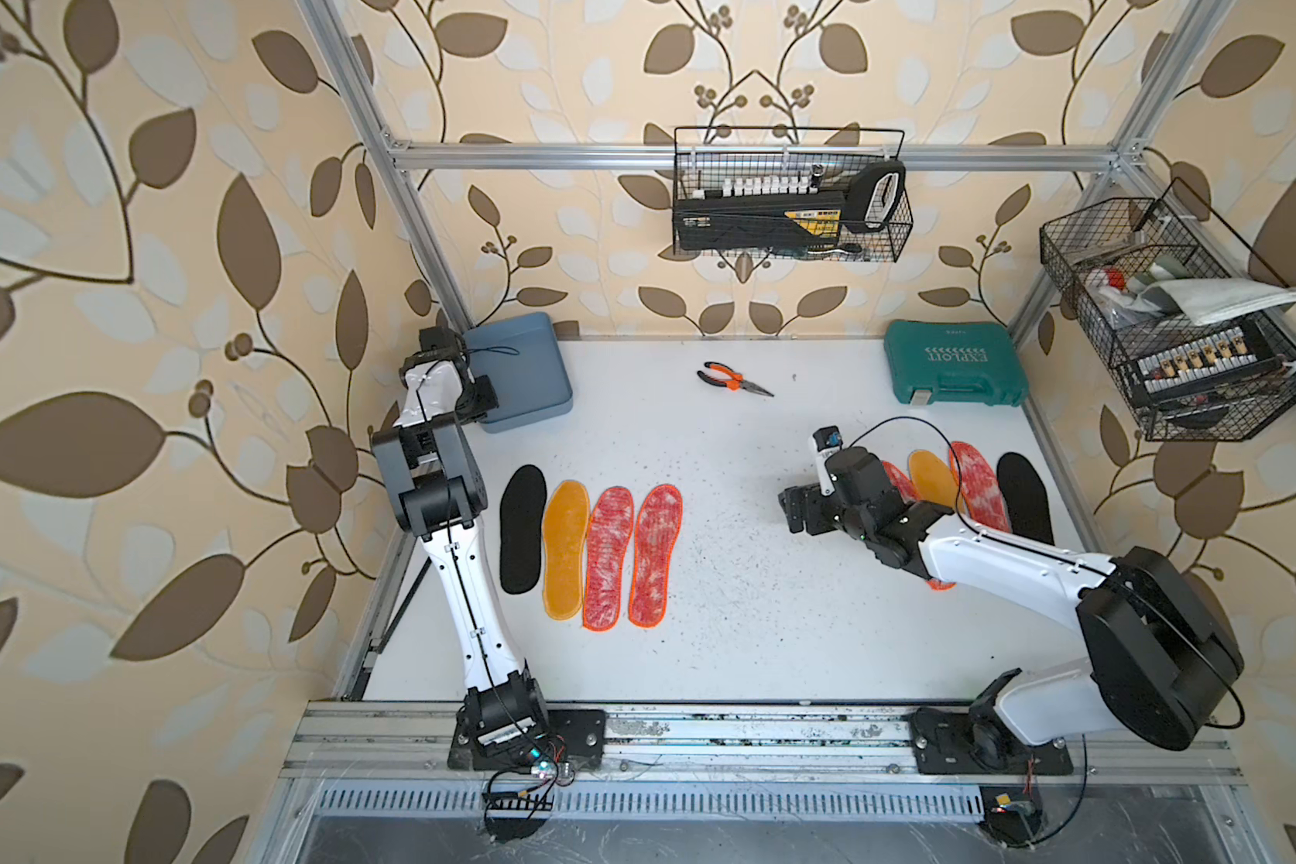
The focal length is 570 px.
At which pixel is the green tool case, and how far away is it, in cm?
(930, 361), 112.9 cm
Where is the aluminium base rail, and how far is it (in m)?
(322, 741), 0.764 m
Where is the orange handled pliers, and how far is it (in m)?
(735, 382), 1.143 m
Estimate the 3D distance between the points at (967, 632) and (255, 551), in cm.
95.5
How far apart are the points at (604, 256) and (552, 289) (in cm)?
14.8
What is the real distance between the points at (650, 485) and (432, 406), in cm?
41.3
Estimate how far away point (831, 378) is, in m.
1.164
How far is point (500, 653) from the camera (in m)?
0.666
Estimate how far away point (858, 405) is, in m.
1.122
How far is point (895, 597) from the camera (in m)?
0.881
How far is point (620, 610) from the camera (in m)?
0.867
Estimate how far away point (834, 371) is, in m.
1.166
